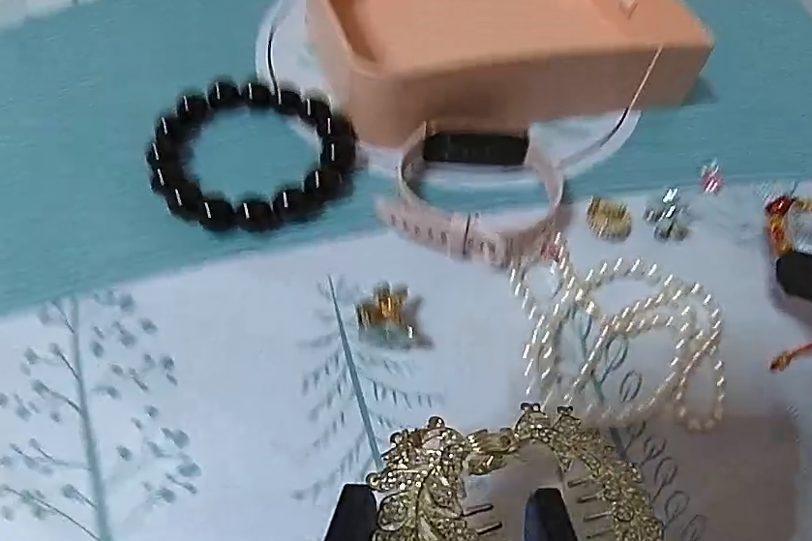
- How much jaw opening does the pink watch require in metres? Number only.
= 0.071
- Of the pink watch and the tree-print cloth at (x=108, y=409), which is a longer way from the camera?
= pink watch
